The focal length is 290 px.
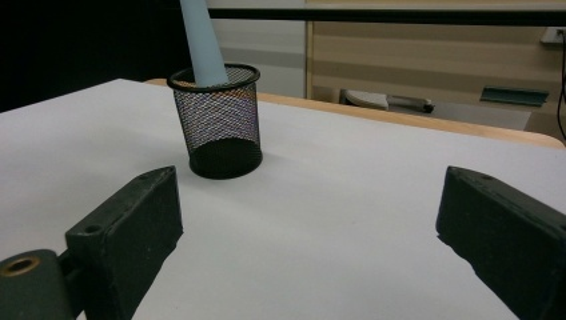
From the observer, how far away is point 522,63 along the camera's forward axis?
1106 mm

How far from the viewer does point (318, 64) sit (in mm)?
1496

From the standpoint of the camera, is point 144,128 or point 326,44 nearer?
point 144,128

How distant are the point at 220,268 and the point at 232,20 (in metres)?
1.586

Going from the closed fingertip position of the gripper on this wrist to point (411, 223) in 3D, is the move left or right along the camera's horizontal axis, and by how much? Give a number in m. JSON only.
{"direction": "right", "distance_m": 0.100}

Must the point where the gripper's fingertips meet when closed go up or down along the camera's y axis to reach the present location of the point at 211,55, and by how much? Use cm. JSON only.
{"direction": "up", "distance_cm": 10.2}

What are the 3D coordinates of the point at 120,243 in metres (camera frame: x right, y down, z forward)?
(-0.037, 0.019, 0.065)

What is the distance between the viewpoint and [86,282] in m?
0.062

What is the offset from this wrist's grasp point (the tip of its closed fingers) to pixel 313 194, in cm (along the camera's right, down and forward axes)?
(2.1, 2.4, 16.6)

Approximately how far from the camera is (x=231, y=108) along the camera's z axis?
267mm

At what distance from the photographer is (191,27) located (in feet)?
0.817

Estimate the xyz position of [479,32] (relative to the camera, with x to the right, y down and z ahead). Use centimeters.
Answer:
(77.1, -49.9, 111.7)

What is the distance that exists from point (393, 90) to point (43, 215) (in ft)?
4.636

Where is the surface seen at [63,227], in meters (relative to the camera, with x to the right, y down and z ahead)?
(-0.185, 0.057, 0.244)

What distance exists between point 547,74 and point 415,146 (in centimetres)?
115.6

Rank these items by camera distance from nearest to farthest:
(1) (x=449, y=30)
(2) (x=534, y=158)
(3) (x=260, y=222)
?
(3) (x=260, y=222), (2) (x=534, y=158), (1) (x=449, y=30)

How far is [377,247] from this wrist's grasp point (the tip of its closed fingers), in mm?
138

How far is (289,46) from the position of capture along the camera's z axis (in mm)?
1468

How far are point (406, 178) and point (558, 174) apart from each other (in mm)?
158

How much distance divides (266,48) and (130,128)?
125.2 centimetres

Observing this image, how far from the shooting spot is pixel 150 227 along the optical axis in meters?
0.078

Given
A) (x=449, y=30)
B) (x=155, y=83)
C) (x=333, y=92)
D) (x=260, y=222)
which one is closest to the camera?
(x=260, y=222)

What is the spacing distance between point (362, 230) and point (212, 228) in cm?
12.3

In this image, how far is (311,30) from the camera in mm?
1419

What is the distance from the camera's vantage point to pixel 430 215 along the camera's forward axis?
25.0 cm

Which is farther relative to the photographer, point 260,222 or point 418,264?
point 260,222

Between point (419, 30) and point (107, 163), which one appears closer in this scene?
point (107, 163)
